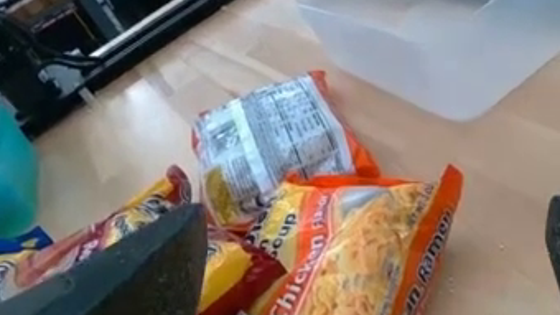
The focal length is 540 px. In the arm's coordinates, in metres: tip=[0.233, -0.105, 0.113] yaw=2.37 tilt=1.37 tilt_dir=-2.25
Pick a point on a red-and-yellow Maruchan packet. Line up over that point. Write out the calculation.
Red-and-yellow Maruchan packet: pixel (269, 136)
Going straight down, the gripper lands: below the picture
Error right in the picture: about -0.086 m
Error up in the picture: about 0.203 m
Picture right, in the arm's axes = (cos(yaw), sin(yaw)) = (cos(2.37), sin(2.37)) = (-0.717, 0.697)
Picture up, in the arm's axes = (-sin(yaw), cos(yaw)) = (-0.697, -0.717)
Move = error right * picture right + error up * picture up = -0.086 * (-0.717, 0.697) + 0.203 * (-0.697, -0.717) = (-0.080, -0.205) m
Target = tip + move = (0.233, -0.105) + (-0.080, -0.205) = (0.153, -0.310) m
Distance to move = sqrt((-0.080)^2 + (-0.205)^2) = 0.220 m
Lined up before moving (within 0.02 m)? 0.220 >= 0.02, so no
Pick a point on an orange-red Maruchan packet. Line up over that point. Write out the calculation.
Orange-red Maruchan packet: pixel (353, 231)
Going straight down, the gripper lands: below the picture
Error right in the picture: about -0.034 m
Error up in the picture: about 0.092 m
Picture right, in the arm's axes = (cos(yaw), sin(yaw)) = (cos(2.37), sin(2.37)) = (-0.717, 0.697)
Picture up, in the arm's axes = (-sin(yaw), cos(yaw)) = (-0.697, -0.717)
Move = error right * picture right + error up * picture up = -0.034 * (-0.717, 0.697) + 0.092 * (-0.697, -0.717) = (-0.040, -0.090) m
Target = tip + move = (0.233, -0.105) + (-0.040, -0.090) = (0.193, -0.195) m
Distance to move = sqrt((-0.040)^2 + (-0.090)^2) = 0.098 m
Lined up before moving (within 0.02 m)? 0.098 >= 0.02, so no
